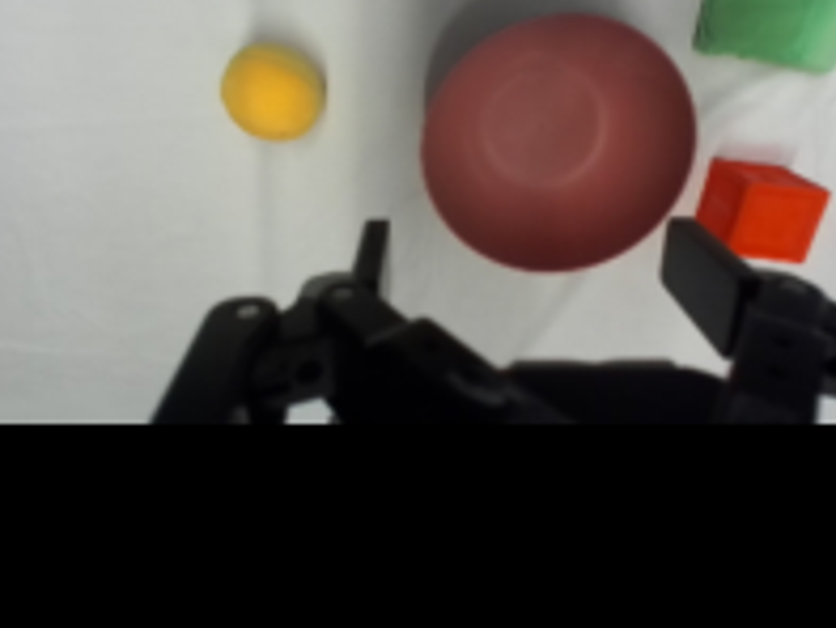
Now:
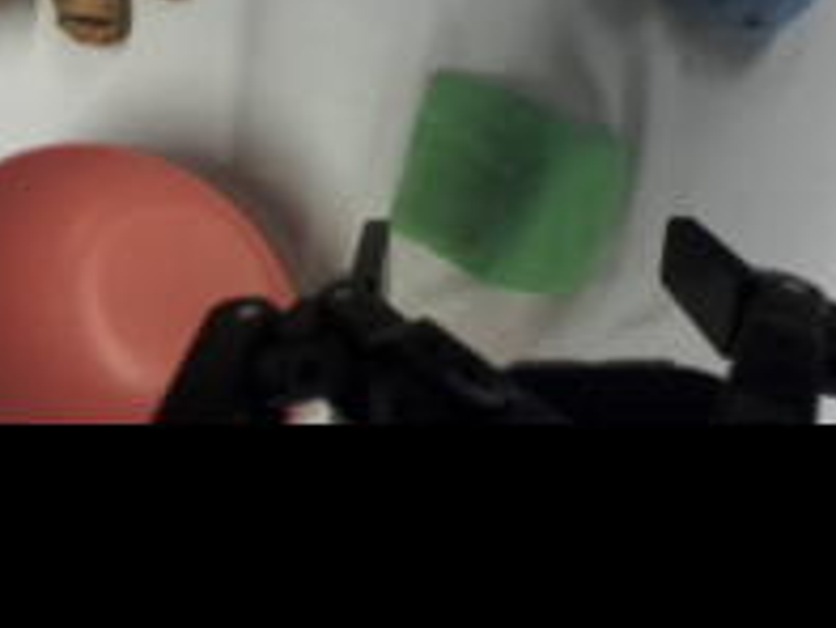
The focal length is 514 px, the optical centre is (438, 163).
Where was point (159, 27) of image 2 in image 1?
out of view
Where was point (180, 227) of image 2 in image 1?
[543, 78]
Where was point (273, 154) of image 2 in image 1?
[605, 13]
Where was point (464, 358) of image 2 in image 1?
on the gripper
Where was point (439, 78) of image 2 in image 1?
out of view
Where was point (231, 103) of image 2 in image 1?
out of view
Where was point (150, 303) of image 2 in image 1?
[524, 137]
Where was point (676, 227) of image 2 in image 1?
on the gripper
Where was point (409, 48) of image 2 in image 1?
out of view
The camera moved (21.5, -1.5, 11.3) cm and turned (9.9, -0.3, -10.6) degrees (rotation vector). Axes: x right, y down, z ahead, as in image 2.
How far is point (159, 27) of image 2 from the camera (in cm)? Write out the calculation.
Same point in image 1: out of view, so can't triangulate
Estimated depth ≈ 25.6 cm
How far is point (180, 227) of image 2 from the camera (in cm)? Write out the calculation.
Same point in image 1: (543, 78)
Lens distortion: small
Without the rotation = (543, 78) rotated by (-9.9, 0.3, 10.6) degrees = (550, 188)
Disparity in x = 550 - 180 = 370 px
Pixels from centre = 550 - 438 = 112 px
Depth = (focal length * move right - pixels from centre * move ahead) / disparity = (514 * 21.5 - 112 * 11.3) / 370 = (11051 - 1265.6) / 370 = 9785.4 / 370 = 26.4 cm
